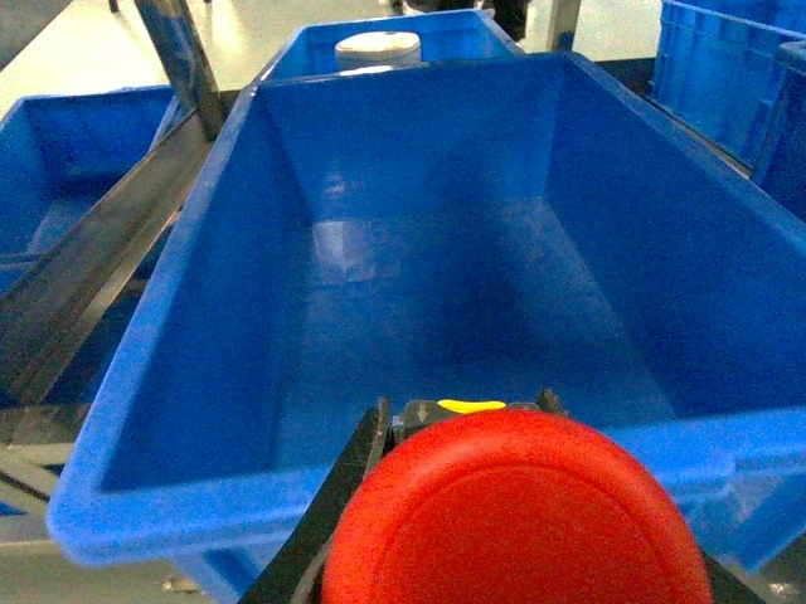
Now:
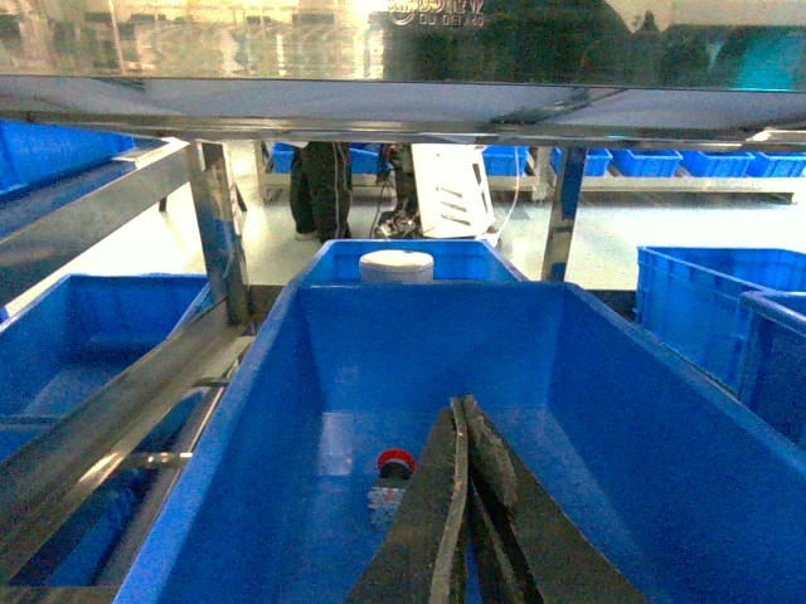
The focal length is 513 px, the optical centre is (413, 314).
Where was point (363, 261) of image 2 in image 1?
[339, 49]
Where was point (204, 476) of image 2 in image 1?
[164, 301]
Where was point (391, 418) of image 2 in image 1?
[382, 224]
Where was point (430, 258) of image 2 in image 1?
[416, 38]
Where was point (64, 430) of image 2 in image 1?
[53, 265]
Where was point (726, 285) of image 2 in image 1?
[761, 38]
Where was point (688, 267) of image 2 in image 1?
[720, 20]
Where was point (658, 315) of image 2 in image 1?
[677, 84]
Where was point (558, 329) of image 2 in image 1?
[558, 110]
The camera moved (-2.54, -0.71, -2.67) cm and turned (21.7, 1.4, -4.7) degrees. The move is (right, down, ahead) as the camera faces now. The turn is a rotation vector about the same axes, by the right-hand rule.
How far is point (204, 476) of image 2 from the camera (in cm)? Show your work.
In image 1: (164, 301)
Lens distortion: small
Without the rotation = (164, 301) rotated by (-21.7, -1.4, 4.7) degrees = (127, 481)
Parallax in x = 127 − 204 = -77 px
Pixels from centre = 127 − 413 = -286 px
Depth = (focal length × move right − pixels from centre × move ahead) / parallax = (513 × (-2.54) − (-286) × (-2.67)) / (-77) = (-1303.02 − 763.62) / (-77) = -2066.64 / (-77) = 26.8 cm
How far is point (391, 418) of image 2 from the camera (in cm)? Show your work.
In image 1: (382, 224)
Lens distortion: small
Without the rotation = (382, 224) rotated by (-21.7, -1.4, 4.7) degrees = (369, 418)
Parallax in x = 369 − 391 = -22 px
Pixels from centre = 369 − 413 = -44 px
Depth = (focal length × move right − pixels from centre × move ahead) / parallax = (513 × (-2.54) − (-44) × (-2.67)) / (-22) = (-1303.02 − 117.48) / (-22) = -1420.5 / (-22) = 64.6 cm
